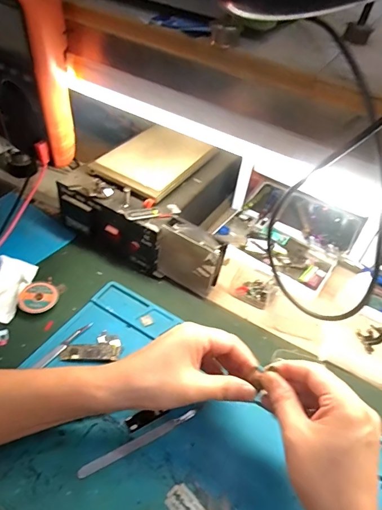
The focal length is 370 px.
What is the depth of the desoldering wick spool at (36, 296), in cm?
45.4
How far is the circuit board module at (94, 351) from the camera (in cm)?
41.7
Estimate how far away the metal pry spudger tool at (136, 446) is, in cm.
35.2
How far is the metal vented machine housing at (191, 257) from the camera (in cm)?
47.8
